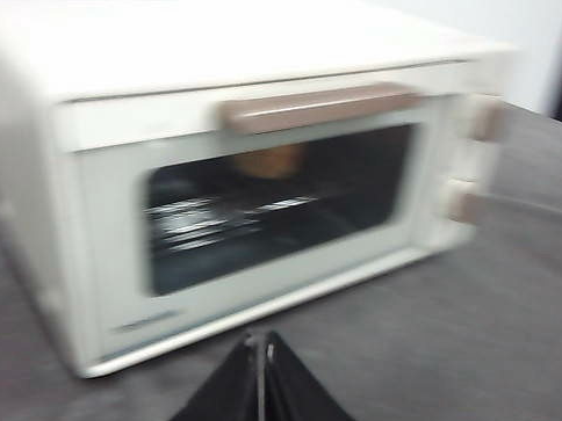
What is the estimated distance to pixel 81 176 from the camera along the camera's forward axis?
0.25 meters

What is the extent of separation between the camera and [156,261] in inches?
11.91

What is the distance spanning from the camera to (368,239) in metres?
0.42

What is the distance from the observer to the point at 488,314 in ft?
1.49

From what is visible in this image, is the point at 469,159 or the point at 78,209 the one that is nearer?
the point at 78,209

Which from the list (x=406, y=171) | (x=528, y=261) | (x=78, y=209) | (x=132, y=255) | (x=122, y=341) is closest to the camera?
(x=78, y=209)

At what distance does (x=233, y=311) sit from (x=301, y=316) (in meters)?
0.08

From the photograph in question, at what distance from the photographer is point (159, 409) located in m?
0.32

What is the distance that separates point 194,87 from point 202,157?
39mm

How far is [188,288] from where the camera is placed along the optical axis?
326 mm

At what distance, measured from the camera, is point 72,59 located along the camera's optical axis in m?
0.25

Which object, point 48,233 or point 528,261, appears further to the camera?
point 528,261

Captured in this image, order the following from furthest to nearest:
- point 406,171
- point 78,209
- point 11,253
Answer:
1. point 11,253
2. point 406,171
3. point 78,209

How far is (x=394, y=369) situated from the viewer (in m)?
0.38

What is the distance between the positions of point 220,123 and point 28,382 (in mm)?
208

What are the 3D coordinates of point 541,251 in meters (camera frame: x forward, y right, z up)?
(0.562, 0.271, -0.043)

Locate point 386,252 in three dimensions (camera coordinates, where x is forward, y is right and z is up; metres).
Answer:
(0.441, 0.087, -0.035)

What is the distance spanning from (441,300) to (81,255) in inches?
12.43

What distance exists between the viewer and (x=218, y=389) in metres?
0.09

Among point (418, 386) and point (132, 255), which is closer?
point (132, 255)

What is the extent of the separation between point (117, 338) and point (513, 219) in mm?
479

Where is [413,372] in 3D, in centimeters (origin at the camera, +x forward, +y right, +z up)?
(38.3, 9.6, -11.8)

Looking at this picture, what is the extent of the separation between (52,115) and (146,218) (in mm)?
77
